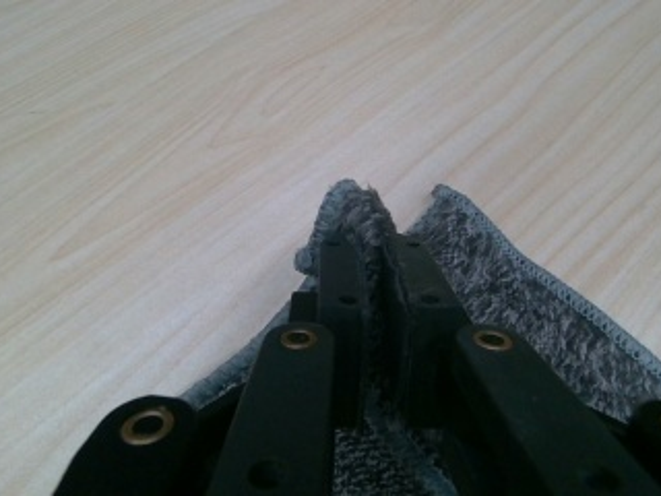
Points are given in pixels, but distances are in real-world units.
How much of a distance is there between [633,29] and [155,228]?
0.223 metres

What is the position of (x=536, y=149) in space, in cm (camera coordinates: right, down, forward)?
(8.0, -3.8, 17.4)

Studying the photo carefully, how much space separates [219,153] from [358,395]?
0.131m

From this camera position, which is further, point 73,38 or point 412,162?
point 73,38

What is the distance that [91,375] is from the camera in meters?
0.146

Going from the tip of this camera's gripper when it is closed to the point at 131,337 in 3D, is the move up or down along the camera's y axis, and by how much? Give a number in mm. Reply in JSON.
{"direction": "down", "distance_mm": 23}

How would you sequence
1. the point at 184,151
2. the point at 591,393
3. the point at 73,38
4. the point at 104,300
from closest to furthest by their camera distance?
the point at 591,393, the point at 104,300, the point at 184,151, the point at 73,38

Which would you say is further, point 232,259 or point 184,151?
point 184,151

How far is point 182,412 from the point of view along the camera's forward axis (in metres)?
0.062

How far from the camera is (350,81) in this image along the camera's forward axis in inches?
7.72

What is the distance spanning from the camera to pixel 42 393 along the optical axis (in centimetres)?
14.5

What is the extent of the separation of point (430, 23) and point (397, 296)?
0.555 feet

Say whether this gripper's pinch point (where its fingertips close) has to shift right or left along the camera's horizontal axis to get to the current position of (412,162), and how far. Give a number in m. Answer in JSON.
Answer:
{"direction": "right", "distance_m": 0.022}

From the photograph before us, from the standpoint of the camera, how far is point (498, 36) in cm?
20.2

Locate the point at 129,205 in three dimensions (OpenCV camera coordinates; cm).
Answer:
(-7.9, -1.7, 17.5)

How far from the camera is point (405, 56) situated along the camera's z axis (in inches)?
7.90

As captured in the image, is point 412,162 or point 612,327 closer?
point 612,327

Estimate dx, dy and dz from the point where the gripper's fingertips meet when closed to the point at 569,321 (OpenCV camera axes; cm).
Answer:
(6.0, 1.4, 1.7)

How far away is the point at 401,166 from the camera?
175 mm

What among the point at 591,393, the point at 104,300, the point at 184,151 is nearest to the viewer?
the point at 591,393

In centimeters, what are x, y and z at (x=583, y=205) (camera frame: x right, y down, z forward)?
(9.2, -1.5, 16.2)

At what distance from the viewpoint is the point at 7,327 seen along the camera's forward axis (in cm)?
15.6

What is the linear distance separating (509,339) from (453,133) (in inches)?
4.90

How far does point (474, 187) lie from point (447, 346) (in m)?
0.104

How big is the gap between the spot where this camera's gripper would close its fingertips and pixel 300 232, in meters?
0.057

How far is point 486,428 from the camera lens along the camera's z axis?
6.1 centimetres

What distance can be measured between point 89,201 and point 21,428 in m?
0.084
